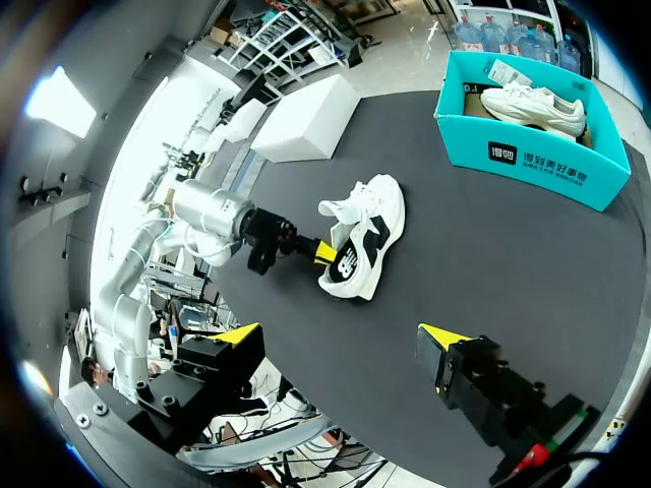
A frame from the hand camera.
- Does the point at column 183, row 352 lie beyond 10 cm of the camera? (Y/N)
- N
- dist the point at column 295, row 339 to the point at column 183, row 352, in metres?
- Straight line: 0.536 m.
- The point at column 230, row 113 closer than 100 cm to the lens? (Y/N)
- N
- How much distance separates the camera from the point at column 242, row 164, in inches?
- About 47.3 in from the camera.
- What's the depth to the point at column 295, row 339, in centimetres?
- That's 55.1 cm.
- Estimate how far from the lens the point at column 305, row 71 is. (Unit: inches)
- It's about 114.8 in away.
